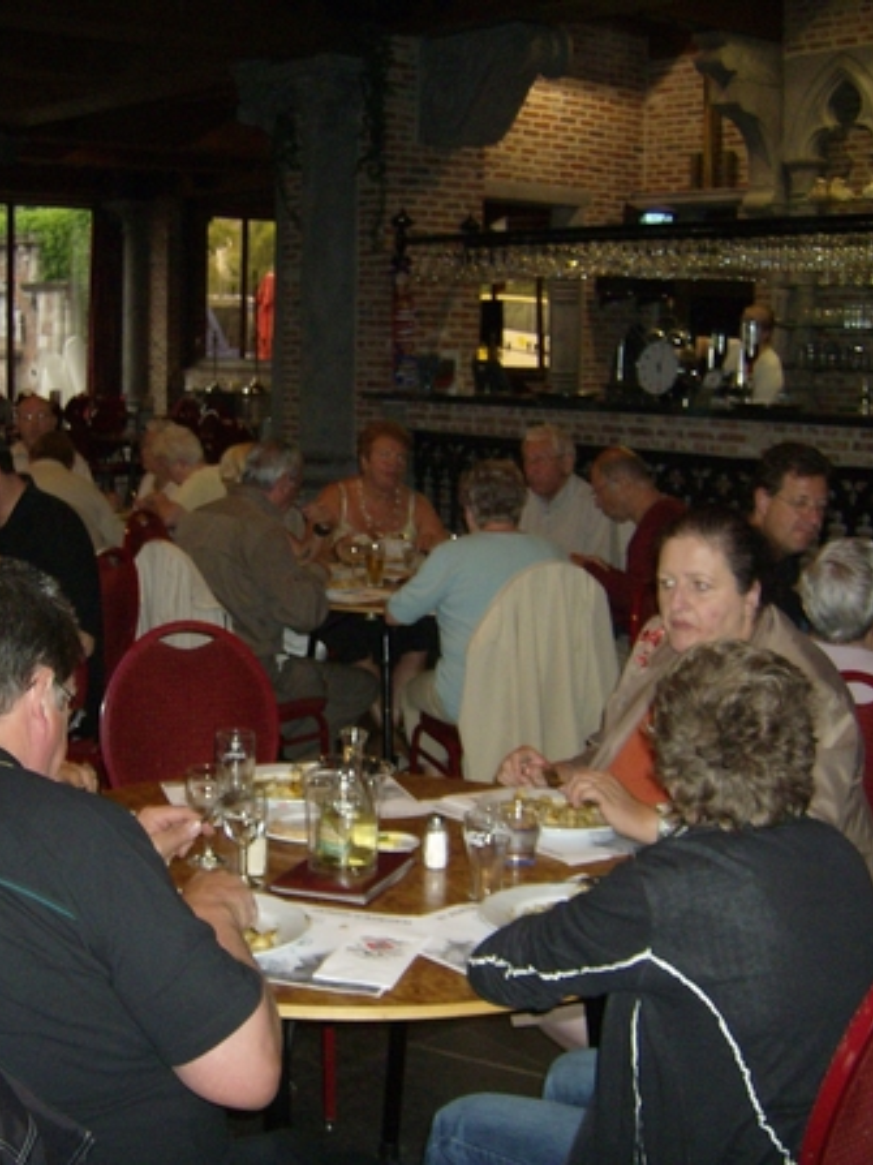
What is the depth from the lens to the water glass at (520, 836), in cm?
254.5
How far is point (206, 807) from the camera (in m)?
2.475
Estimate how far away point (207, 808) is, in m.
2.475
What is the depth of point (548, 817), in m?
2.663
